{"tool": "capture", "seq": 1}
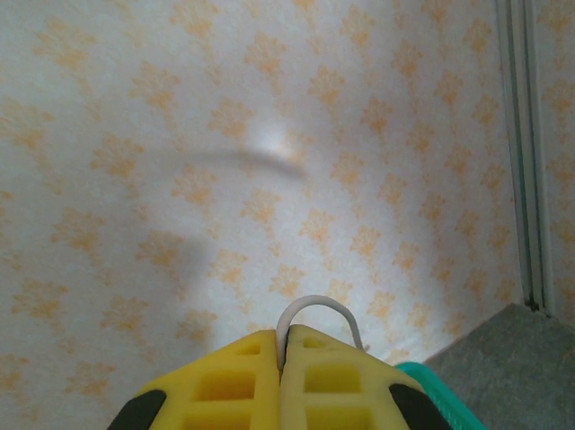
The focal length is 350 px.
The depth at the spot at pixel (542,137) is 0.61 m.
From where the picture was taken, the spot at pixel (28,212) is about 0.38 m away.
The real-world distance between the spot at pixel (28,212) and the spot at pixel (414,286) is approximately 0.58 m.
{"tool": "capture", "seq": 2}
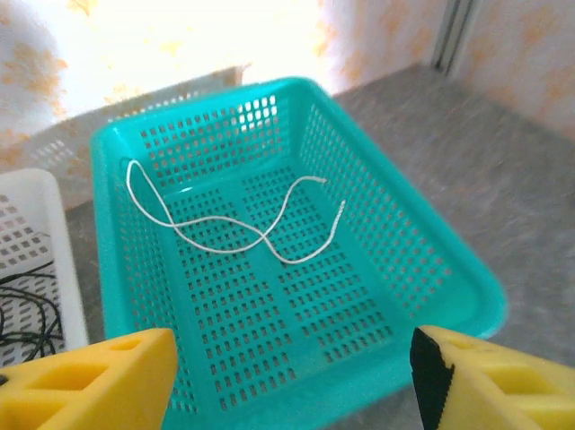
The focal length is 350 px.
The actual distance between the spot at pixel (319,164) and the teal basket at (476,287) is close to 0.23 m.
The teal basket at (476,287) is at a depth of 0.25 m.
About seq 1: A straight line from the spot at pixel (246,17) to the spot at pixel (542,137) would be 0.54 m long.
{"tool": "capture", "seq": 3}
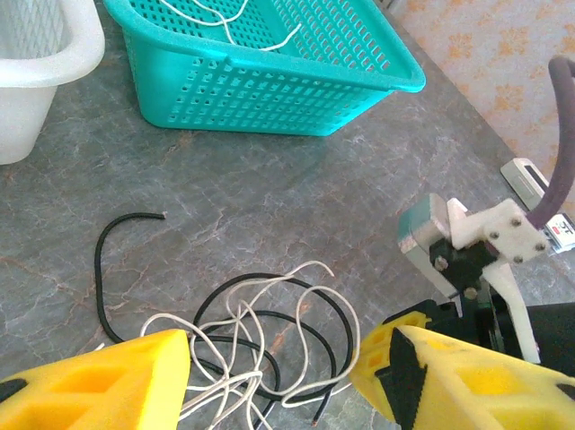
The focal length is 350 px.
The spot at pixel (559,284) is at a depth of 0.43 m.
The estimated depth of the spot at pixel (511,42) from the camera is 0.62 m.
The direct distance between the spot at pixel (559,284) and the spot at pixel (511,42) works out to 0.44 m.
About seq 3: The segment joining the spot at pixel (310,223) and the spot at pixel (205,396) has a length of 0.16 m.
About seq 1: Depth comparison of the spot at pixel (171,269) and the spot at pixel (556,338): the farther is the spot at pixel (556,338).
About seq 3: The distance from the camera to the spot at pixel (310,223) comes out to 0.31 m.
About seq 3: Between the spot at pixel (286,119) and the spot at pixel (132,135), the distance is 0.13 m.
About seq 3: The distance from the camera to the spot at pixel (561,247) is 0.47 m.
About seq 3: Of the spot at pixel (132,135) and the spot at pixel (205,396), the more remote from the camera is the spot at pixel (132,135).
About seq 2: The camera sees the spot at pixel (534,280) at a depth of 0.36 m.
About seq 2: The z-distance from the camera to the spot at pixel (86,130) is 0.42 m.
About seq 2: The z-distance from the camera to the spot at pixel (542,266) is 0.37 m.
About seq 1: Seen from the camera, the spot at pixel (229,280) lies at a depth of 0.49 m.
